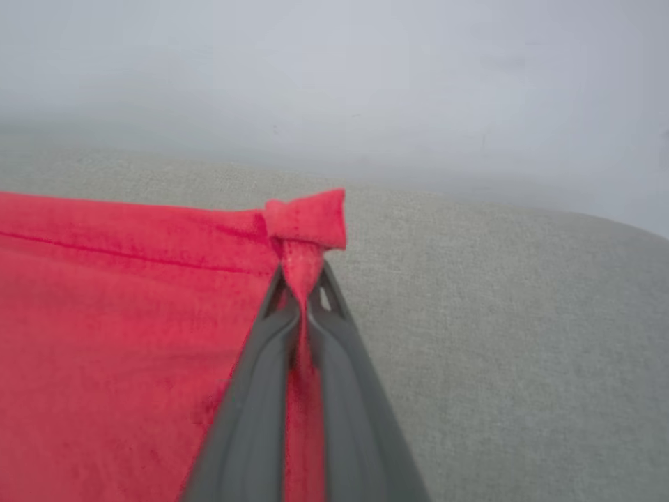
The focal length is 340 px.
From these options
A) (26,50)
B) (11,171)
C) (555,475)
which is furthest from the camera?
(26,50)

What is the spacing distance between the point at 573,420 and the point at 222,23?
473 millimetres

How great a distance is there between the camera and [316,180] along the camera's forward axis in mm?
348

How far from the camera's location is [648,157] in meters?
0.424

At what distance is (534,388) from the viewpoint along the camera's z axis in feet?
0.768

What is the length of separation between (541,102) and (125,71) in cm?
51.2

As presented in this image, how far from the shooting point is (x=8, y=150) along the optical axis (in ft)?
1.178

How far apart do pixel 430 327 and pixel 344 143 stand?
0.299 m

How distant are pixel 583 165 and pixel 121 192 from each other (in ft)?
1.774

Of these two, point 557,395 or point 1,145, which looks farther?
point 1,145

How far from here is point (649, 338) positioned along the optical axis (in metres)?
0.265

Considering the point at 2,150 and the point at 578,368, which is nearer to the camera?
the point at 578,368

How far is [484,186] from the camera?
1.619 ft

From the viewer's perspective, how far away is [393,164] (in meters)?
0.484

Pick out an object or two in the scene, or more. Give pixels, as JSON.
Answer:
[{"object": "shirt", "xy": [30, 335]}]

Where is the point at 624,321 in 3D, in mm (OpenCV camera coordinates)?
(220, 54, 272)

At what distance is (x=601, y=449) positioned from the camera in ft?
0.712

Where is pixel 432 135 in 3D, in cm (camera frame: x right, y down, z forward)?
(12.3, -14.7, 44.1)
